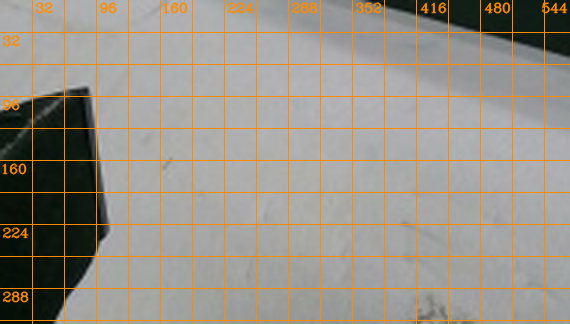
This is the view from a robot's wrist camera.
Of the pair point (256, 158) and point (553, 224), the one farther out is point (256, 158).
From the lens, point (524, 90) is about 207 mm away.
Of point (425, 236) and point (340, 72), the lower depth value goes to point (425, 236).
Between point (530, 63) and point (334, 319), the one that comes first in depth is point (334, 319).
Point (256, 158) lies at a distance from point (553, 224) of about 95 mm.
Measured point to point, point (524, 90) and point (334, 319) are 96 mm apart.
